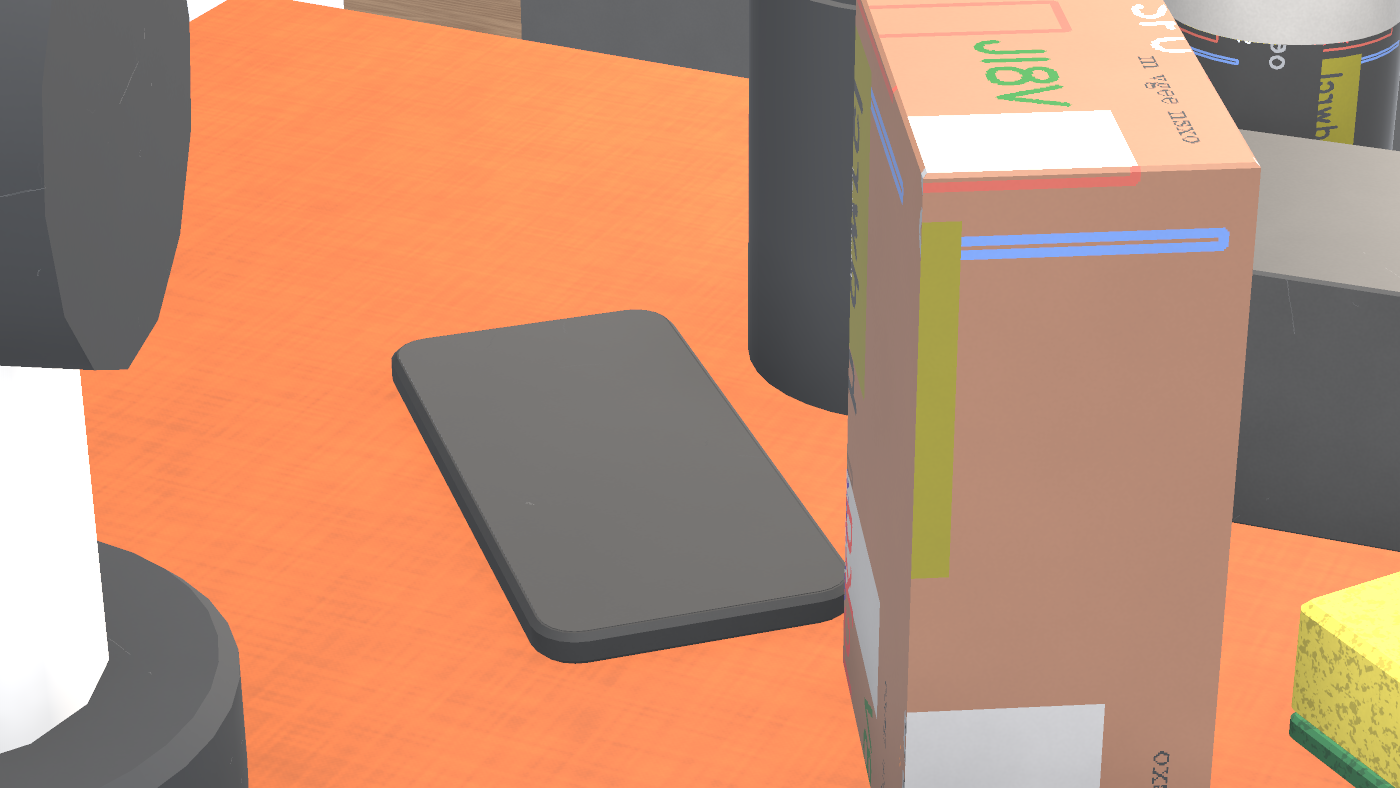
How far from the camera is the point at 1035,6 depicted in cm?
63.9

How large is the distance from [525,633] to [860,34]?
0.169 m

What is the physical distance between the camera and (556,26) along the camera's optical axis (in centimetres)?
133.0

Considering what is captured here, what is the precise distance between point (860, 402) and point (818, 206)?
147mm

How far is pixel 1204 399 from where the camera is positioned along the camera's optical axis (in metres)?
0.590

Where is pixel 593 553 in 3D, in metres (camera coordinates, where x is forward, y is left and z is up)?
(0.754, 0.025, -0.037)

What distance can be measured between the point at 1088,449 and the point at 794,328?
246 millimetres

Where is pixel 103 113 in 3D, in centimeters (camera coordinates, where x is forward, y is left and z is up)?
(58.4, 10.8, 5.1)

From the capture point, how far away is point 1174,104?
0.594 m

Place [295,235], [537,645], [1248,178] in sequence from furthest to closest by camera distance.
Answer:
[295,235]
[537,645]
[1248,178]

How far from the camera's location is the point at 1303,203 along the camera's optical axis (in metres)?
0.785

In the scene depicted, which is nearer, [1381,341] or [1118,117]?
[1118,117]

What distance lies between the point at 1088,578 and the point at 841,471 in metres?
0.205

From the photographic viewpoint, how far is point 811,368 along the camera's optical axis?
0.833 m

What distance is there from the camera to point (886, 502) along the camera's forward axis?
0.635 m

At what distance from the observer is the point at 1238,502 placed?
779 mm

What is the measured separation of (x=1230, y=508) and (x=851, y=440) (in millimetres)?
113

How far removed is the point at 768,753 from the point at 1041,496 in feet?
0.405

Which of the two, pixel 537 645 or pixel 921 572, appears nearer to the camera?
pixel 921 572

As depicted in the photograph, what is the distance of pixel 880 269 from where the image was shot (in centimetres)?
63.0

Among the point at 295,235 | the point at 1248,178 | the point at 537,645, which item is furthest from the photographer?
the point at 295,235

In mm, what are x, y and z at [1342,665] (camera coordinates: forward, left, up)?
(674, -134, -57)
